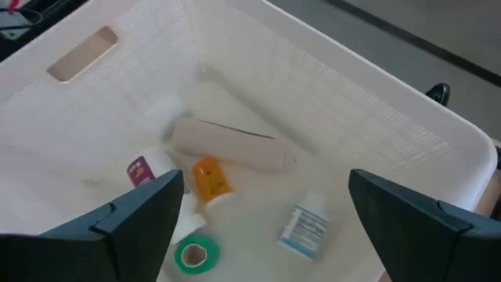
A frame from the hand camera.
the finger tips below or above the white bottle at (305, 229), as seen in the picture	above
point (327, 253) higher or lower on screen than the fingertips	lower
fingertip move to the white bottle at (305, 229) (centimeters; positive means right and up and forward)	(+7, -19, +19)
